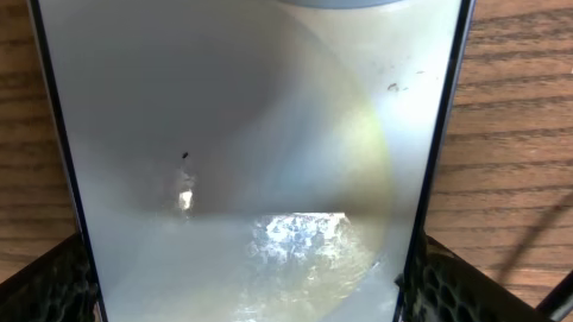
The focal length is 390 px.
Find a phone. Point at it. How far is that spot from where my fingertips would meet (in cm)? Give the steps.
Where the fingertips would meet: at (253, 253), depth ≈ 9.5 cm
Phone: at (250, 23), depth ≈ 6.4 cm
Ahead = object depth − fingertip depth = 6.4 − 9.5 = -3.1 cm
Right of the fingertips ≈ 0.0 cm
Down from the fingertips ≈ -4.9 cm
Straight-line distance = √(ahead² + right² + down²) = √((-3.1)² + 0.0² + (-4.9)²) = 5.8 cm
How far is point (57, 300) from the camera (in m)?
0.074
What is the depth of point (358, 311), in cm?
9.2
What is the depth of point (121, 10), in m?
0.063
